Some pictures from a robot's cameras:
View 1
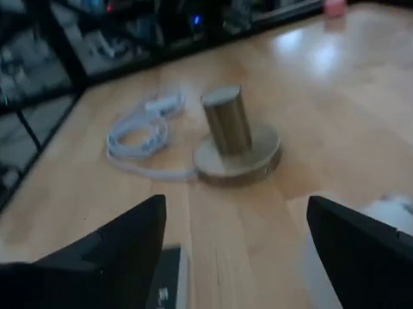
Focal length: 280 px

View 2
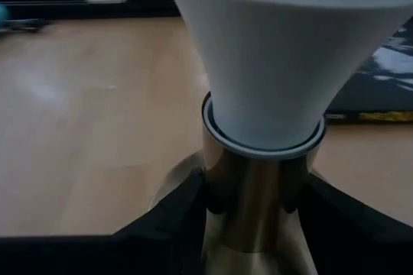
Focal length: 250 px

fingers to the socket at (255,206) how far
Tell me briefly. Straight-line range from the fingertips to the socket at (255,206): 27 millimetres.
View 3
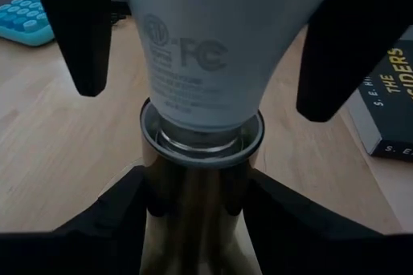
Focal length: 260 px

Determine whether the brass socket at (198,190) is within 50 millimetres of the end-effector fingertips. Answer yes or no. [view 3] yes
